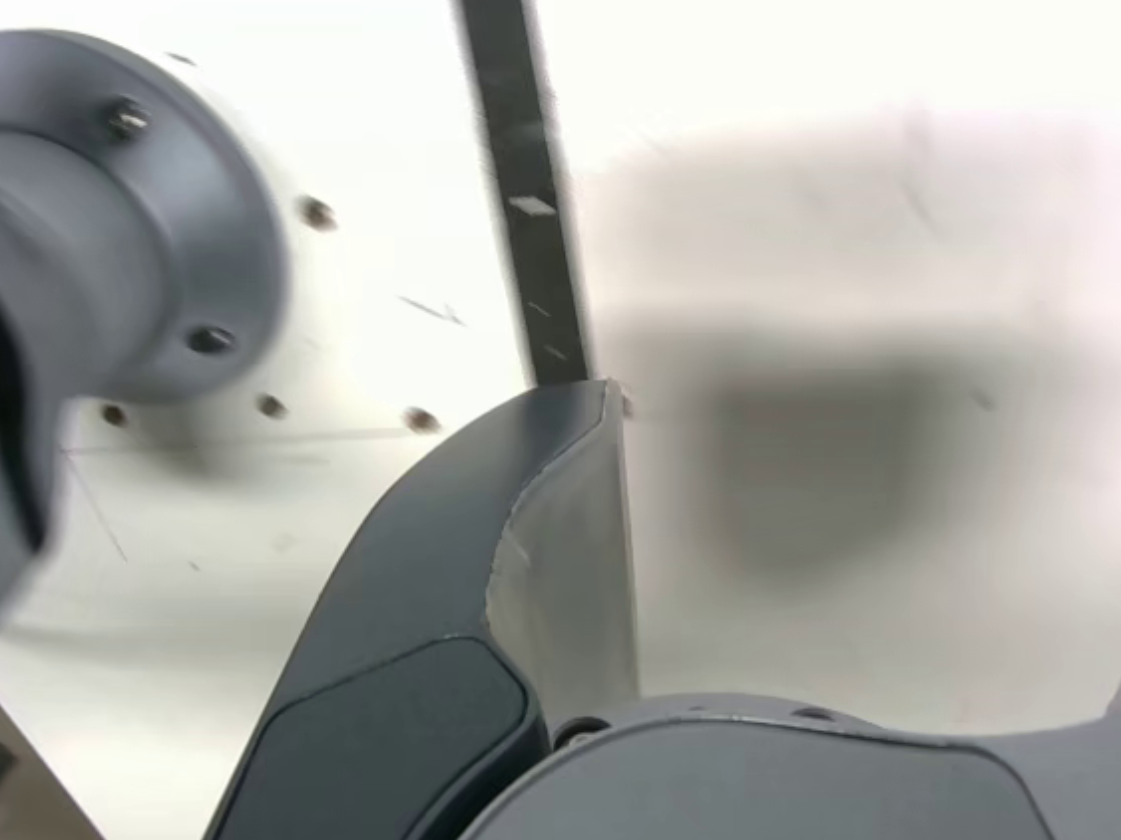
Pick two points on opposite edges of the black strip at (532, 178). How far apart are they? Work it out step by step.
Real size ≈ 1.5 cm
Opposite edges: (498, 186), (552, 175)
Apparent size = √((552 - 498)² + (186 - 175)²) = 55 px
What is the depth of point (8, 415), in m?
0.167
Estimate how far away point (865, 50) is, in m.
0.187
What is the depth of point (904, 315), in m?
0.221
